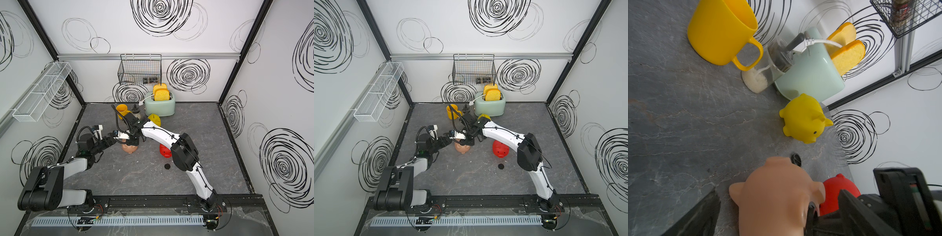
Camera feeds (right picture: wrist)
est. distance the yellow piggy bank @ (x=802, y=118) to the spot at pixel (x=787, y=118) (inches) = 1.8
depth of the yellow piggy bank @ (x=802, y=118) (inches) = 12.4
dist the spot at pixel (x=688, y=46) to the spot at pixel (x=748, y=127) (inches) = 6.4
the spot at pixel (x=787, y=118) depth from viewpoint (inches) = 13.5
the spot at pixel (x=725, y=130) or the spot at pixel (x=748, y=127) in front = spot at pixel (x=725, y=130)
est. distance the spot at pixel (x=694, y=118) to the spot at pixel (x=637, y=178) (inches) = 3.3
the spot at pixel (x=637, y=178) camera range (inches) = 4.7
